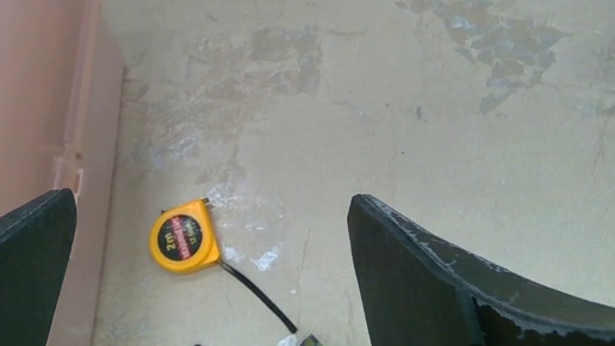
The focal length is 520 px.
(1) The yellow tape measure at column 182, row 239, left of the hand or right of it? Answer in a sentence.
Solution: Pretty sure it's left.
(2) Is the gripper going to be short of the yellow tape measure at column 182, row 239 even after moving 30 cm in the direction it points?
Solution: no
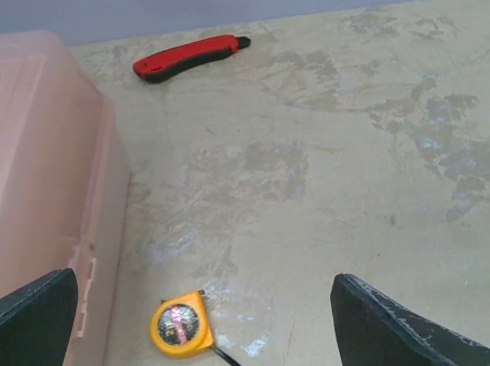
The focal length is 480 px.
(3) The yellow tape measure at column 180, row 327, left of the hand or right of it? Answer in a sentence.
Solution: Pretty sure it's left.
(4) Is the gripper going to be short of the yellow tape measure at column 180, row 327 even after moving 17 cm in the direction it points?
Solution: no
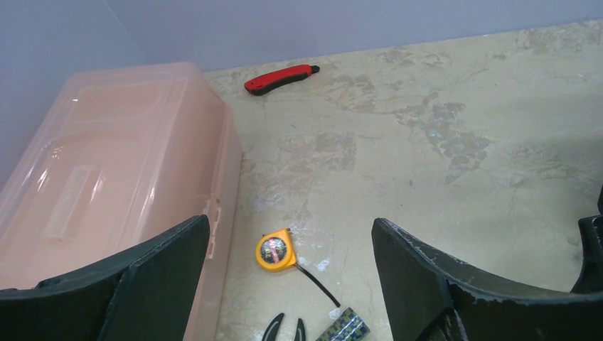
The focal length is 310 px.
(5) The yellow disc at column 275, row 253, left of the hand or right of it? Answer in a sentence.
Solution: Pretty sure it's left.
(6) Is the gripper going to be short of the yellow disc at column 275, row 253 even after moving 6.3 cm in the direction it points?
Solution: yes
